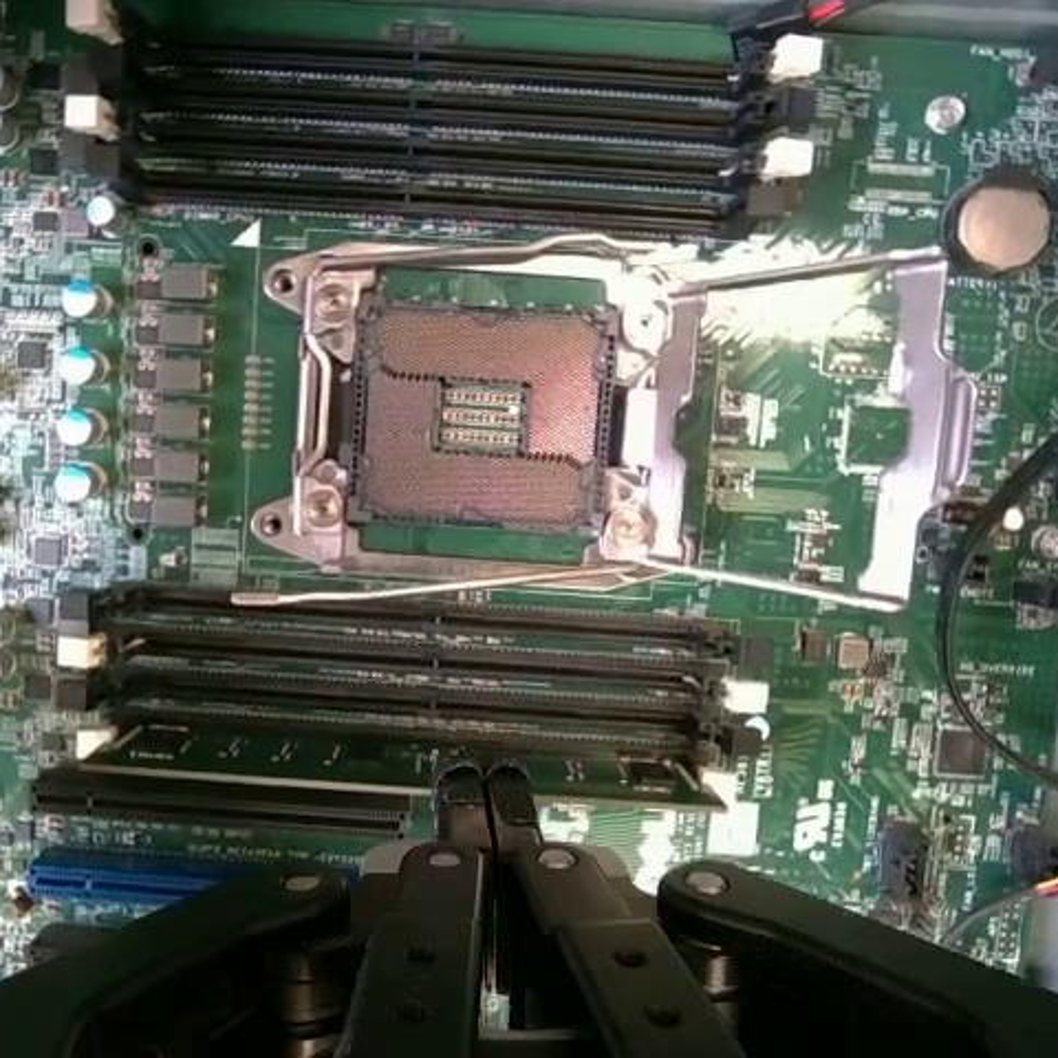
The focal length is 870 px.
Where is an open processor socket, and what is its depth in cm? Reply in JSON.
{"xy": [477, 422], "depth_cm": 20.0}
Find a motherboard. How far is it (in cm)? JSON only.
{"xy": [862, 728], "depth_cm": 20.5}
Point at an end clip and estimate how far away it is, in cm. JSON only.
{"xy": [726, 783], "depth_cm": 19.1}
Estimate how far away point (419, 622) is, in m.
0.200
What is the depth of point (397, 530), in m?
0.202
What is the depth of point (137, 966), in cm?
8.3
